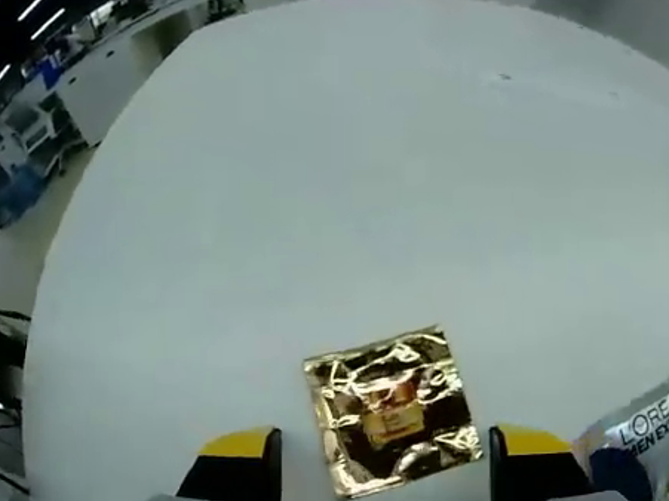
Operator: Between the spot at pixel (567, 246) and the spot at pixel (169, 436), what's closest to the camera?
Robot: spot at pixel (169, 436)
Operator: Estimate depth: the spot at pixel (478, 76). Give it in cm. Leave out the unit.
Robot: 26.3
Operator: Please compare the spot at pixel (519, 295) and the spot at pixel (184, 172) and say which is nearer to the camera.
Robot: spot at pixel (519, 295)
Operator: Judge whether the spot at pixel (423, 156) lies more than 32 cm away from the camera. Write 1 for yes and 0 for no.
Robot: 0
